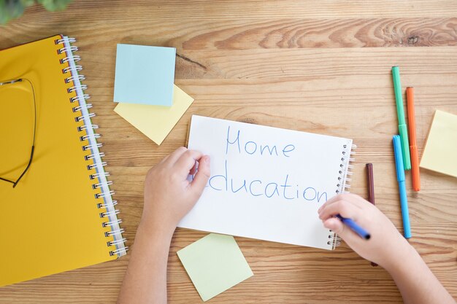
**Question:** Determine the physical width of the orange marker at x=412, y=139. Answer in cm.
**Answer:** 0.8 centimeters

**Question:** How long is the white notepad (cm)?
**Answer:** 20.8 centimeters

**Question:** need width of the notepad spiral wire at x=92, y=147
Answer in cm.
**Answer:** 2.4 centimeters

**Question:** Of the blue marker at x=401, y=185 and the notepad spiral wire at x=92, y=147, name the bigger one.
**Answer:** the notepad spiral wire

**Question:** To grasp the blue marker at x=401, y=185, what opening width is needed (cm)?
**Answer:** 0.8 centimeters

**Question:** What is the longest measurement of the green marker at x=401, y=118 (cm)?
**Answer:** 13.5 centimeters

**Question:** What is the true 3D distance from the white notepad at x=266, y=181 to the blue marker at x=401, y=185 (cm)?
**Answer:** 17.4 centimeters

